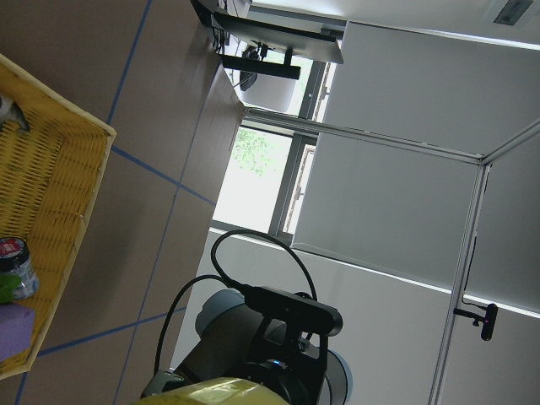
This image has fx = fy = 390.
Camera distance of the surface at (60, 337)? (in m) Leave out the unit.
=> 0.718
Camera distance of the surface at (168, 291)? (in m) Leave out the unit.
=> 1.108
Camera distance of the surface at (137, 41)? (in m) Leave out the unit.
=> 0.724
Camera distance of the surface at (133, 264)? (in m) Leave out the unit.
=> 0.901
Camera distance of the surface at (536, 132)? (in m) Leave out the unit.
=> 1.100
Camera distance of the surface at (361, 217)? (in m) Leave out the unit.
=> 1.976
